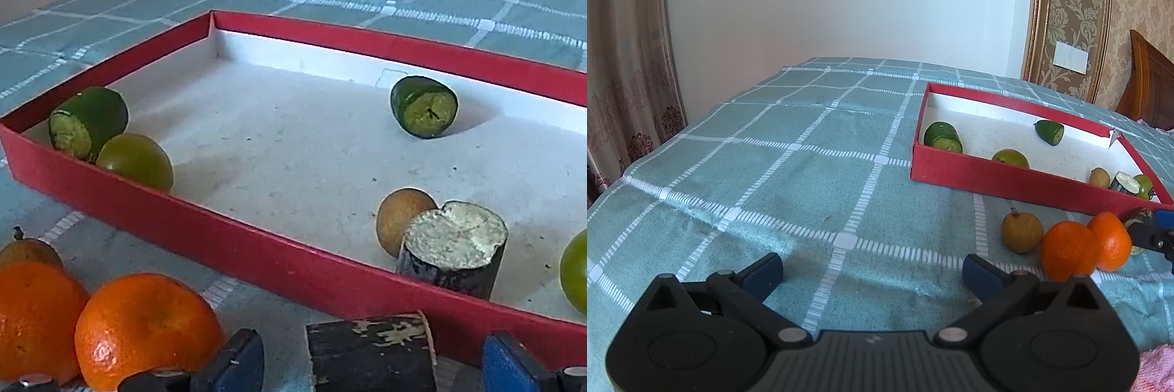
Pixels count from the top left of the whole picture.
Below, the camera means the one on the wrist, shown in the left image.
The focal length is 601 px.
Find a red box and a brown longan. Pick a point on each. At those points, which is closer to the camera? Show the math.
Red box: pixel (252, 239), depth ≈ 19.3 cm
Brown longan: pixel (403, 217), depth ≈ 21.4 cm
Compare the depths: 19.3 < 21.4
Closer: red box
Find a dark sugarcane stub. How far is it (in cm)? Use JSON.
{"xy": [450, 249], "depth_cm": 18.9}
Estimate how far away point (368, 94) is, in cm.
34.5
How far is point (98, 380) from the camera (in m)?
0.149
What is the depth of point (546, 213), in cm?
25.5
